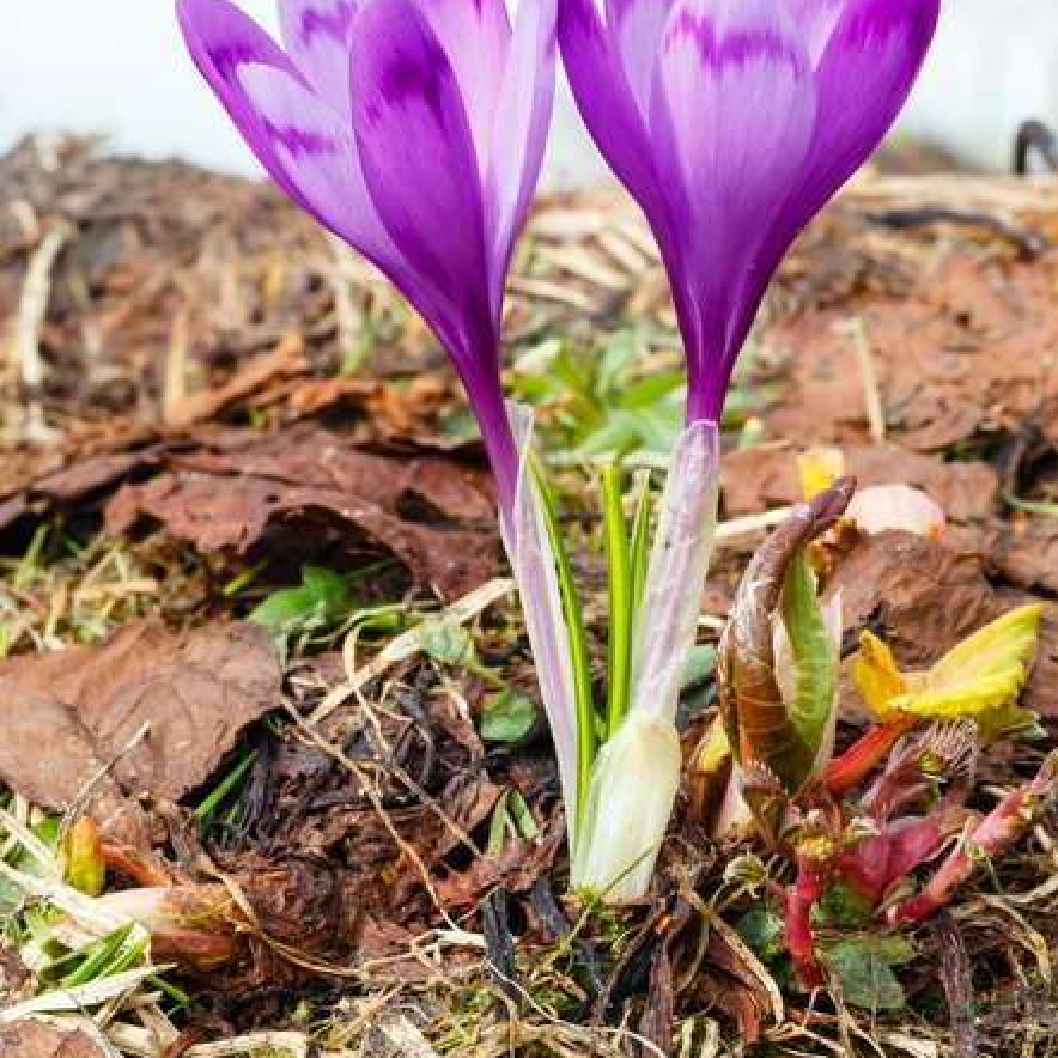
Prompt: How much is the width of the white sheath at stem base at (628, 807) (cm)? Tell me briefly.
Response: 0.9 centimetres, roughly.

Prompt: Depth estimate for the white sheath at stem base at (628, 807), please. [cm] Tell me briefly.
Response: About 28.3 centimetres.

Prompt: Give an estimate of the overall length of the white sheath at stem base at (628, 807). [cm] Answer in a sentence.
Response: My estimate is 2.0 centimetres.

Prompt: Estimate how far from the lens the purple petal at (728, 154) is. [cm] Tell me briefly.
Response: 26.3 centimetres from the camera.

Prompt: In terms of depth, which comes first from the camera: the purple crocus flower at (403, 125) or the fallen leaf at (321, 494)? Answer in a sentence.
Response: The purple crocus flower is closer.

